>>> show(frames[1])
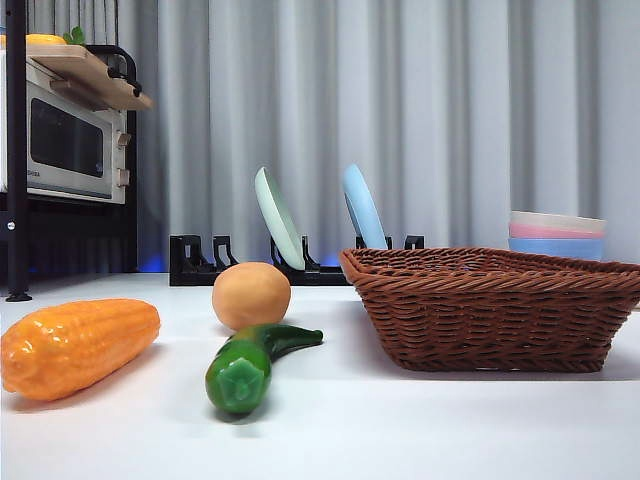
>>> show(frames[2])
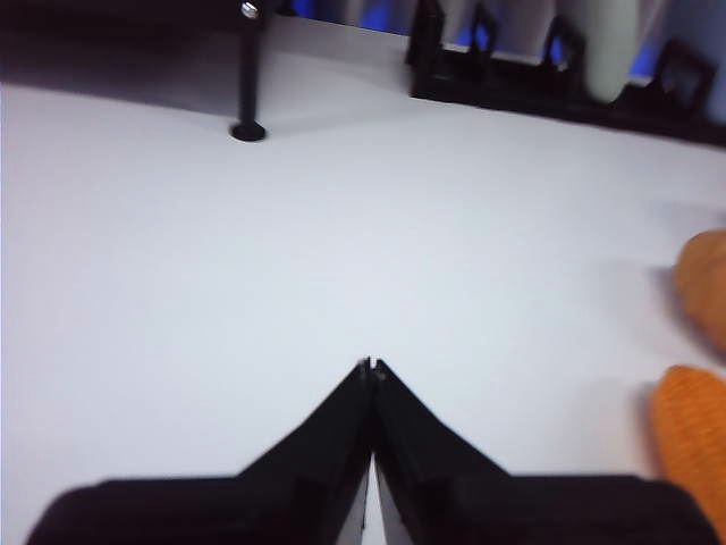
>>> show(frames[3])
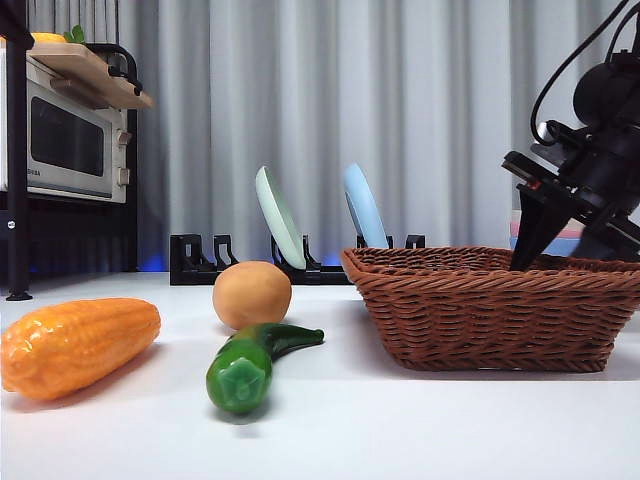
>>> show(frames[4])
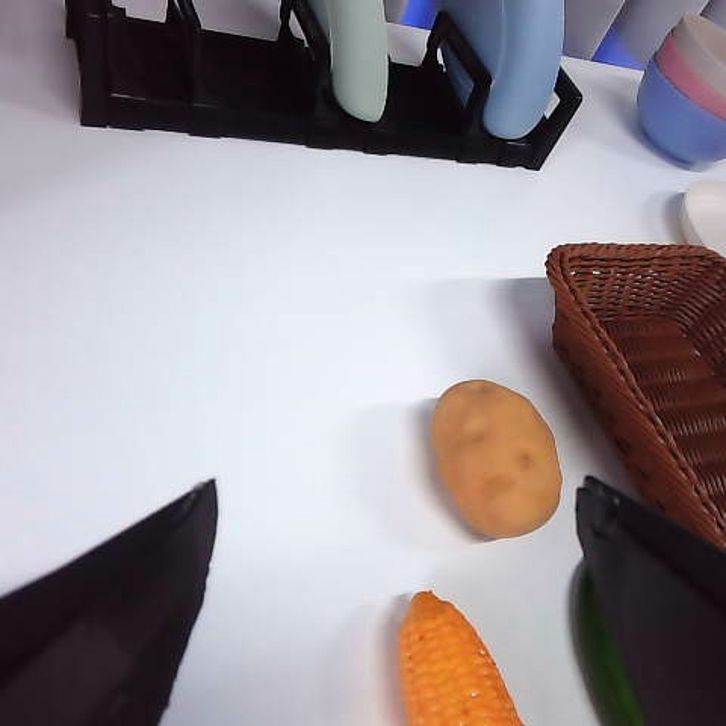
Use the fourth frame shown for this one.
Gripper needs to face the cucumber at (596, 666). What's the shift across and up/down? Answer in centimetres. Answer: Move the gripper 9.7 centimetres to the right and 18.6 centimetres down.
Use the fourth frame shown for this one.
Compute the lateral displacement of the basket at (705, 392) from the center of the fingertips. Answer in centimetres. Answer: Something like 22.5 centimetres to the right.
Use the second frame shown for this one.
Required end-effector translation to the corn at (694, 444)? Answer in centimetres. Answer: The move is 13.2 centimetres to the right, 6.8 centimetres down and 5.8 centimetres forward.
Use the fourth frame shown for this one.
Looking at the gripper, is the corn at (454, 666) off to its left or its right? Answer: Should be right.
